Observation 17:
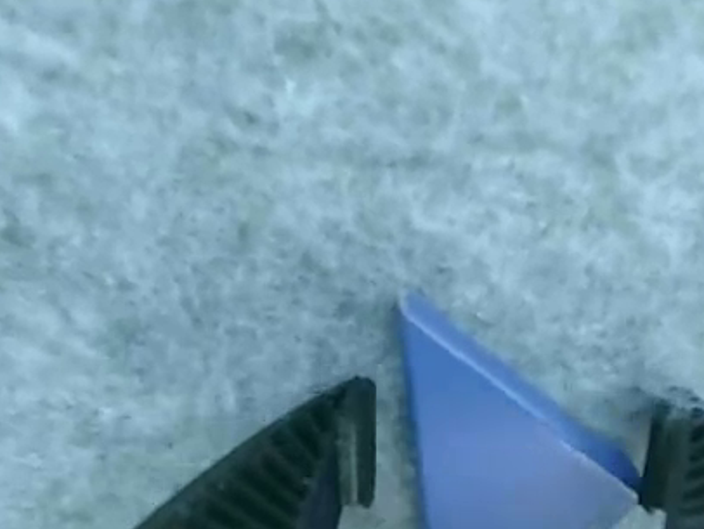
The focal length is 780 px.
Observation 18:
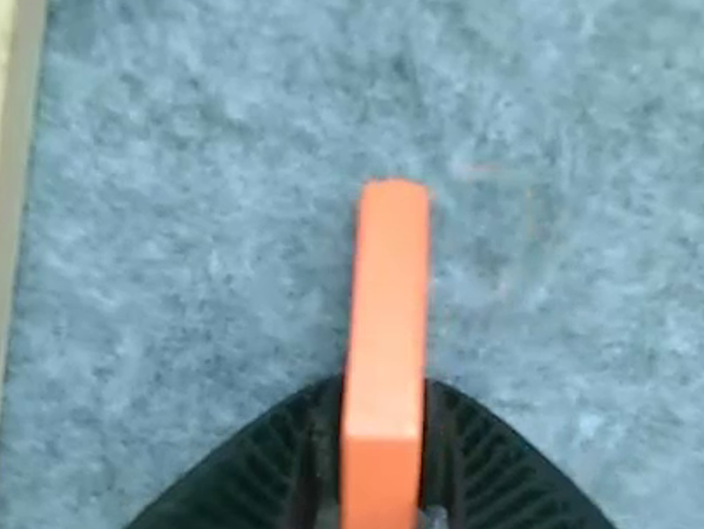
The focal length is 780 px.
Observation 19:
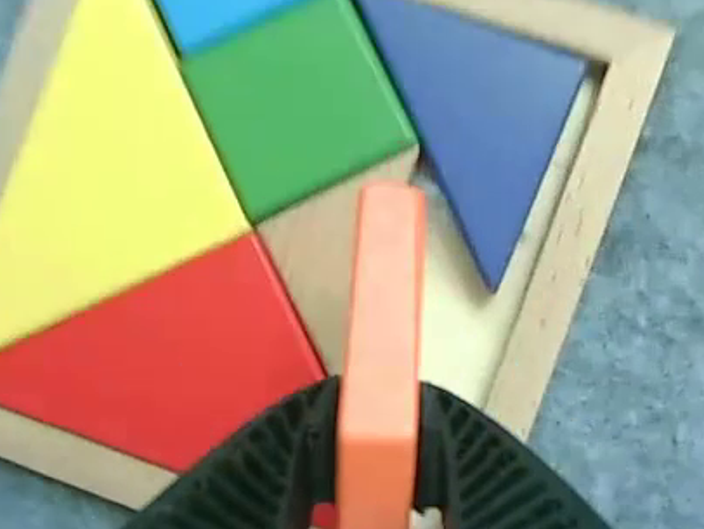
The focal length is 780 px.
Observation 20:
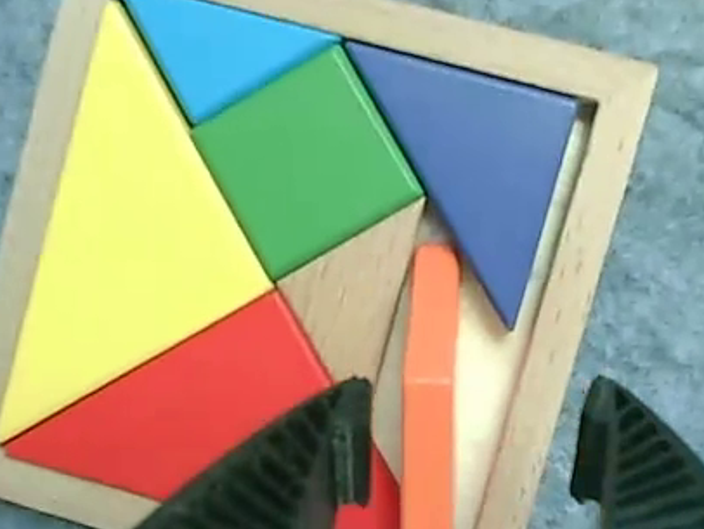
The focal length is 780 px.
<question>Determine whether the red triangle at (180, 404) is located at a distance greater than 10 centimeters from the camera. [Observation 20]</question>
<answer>Yes.</answer>
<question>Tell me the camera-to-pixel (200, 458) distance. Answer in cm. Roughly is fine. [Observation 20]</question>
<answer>Approximately 17 centimeters.</answer>
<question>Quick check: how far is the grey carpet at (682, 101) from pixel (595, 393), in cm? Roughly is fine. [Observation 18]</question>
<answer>Approximately 4 centimeters.</answer>
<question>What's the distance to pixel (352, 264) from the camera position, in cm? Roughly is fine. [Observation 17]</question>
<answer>Approximately 12 centimeters.</answer>
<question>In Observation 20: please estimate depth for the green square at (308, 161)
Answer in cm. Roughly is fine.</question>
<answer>Approximately 16 centimeters.</answer>
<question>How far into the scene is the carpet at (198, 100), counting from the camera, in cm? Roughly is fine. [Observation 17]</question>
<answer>Approximately 11 centimeters.</answer>
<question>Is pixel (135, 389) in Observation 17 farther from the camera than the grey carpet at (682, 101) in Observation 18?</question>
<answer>Yes.</answer>
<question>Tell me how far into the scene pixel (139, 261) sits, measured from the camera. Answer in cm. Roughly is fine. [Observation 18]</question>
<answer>Approximately 11 centimeters.</answer>
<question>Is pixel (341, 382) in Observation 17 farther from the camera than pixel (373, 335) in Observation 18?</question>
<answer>Yes.</answer>
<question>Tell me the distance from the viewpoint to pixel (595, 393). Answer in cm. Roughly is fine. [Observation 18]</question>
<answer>Approximately 11 centimeters.</answer>
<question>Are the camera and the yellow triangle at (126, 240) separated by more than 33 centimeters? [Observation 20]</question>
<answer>No.</answer>
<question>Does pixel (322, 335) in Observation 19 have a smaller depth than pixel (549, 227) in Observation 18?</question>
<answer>No.</answer>
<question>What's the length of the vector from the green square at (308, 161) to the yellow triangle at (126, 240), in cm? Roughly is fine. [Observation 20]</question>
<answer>Approximately 4 centimeters.</answer>
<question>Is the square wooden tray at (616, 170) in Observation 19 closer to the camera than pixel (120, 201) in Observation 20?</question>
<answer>Yes.</answer>
